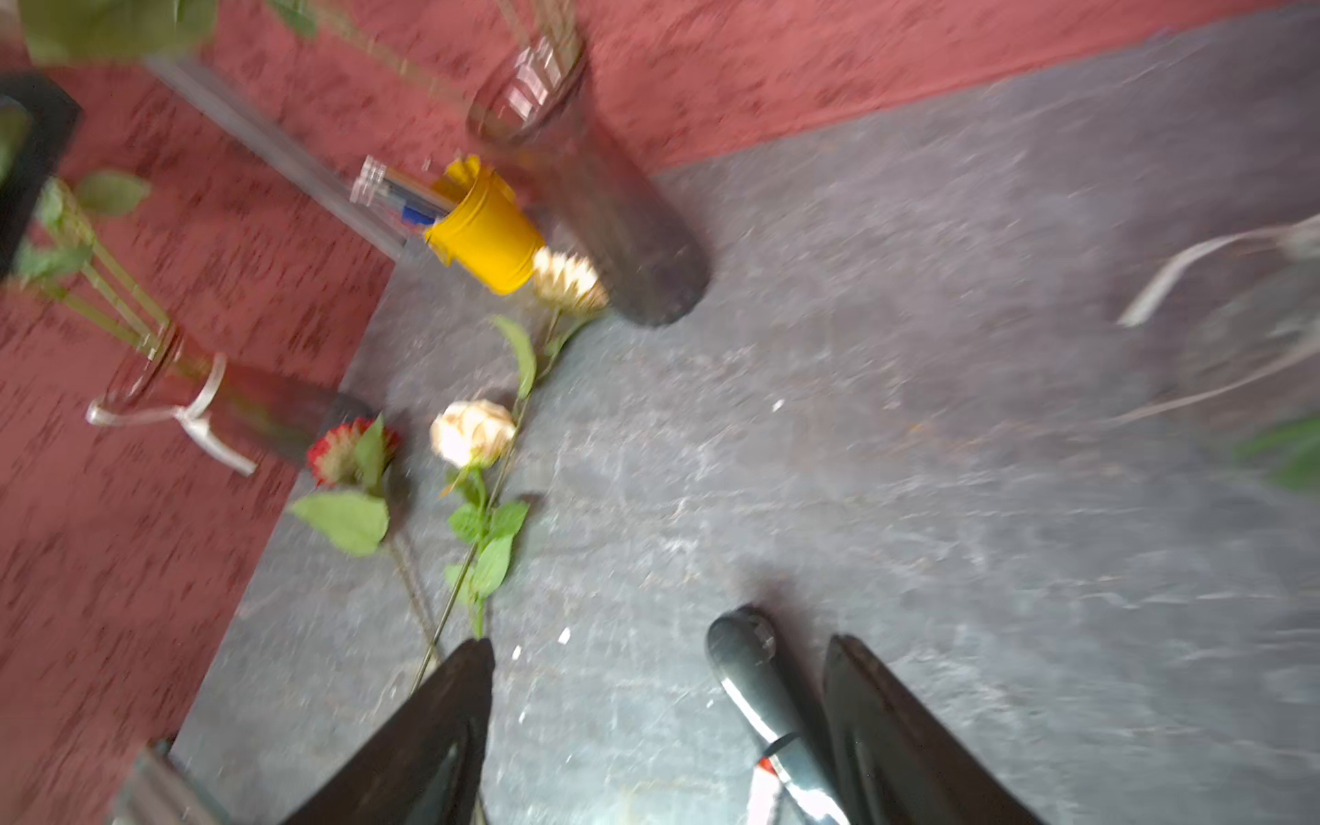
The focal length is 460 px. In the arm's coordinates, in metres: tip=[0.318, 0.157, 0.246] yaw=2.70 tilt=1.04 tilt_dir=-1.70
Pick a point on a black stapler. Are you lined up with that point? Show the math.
Black stapler: pixel (757, 685)
Where the gripper would land, going straight down: (835, 675)
Error right in the image ≈ -0.032 m
Error up in the image ≈ -0.004 m
Image right, in the arm's axes = (cos(yaw), sin(yaw)) = (cos(2.70), sin(2.70)) = (-0.904, 0.427)
Image up, in the arm's axes = (-sin(yaw), cos(yaw)) = (-0.427, -0.904)
Move = error right * image right + error up * image up = -0.032 * (-0.904, 0.427) + (-0.004) * (-0.427, -0.904) = (0.031, -0.010) m
Goal = tip + move = (0.318, 0.157) + (0.031, -0.010) = (0.349, 0.147) m
Distance to move = sqrt(0.031^2 + (-0.010)^2) = 0.033 m
Lined up (within 0.02 m)? 0.033 >= 0.02, so no
